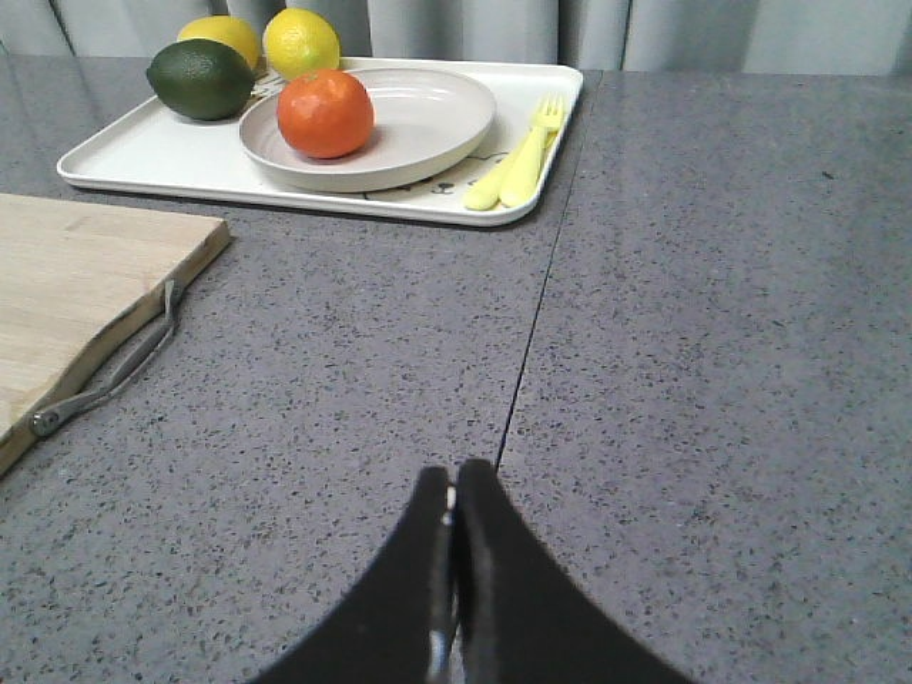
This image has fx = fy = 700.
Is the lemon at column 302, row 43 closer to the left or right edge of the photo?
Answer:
left
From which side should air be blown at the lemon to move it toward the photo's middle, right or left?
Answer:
left
